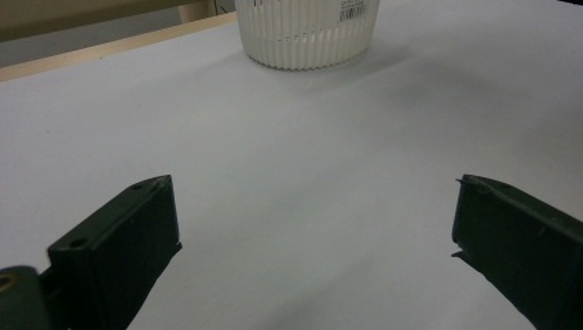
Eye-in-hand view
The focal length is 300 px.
What distance separates the surface at (76, 180) from the surface at (224, 223)? [mm] Roughly is fine. Tell me briefly. About 113 millimetres.
How much farther from the camera is the surface at (50, 19) than the surface at (426, 264)? [mm] Roughly is fine. Tell me briefly. The surface at (50, 19) is farther by 1173 millimetres.
Quick check: how far is the surface at (129, 121) from the surface at (50, 19)? [mm] Roughly is fine. Tell me briefly. They're about 1568 millimetres apart.
Check which of the surface at (178, 289) and the surface at (224, 223) is farther from the camera. Tell me briefly. The surface at (224, 223) is the more distant one.
Ranking the surface at (129, 121) and the surface at (76, 180) by distance from the camera, which comes out farther? Tell me briefly. The surface at (129, 121) is the more distant one.
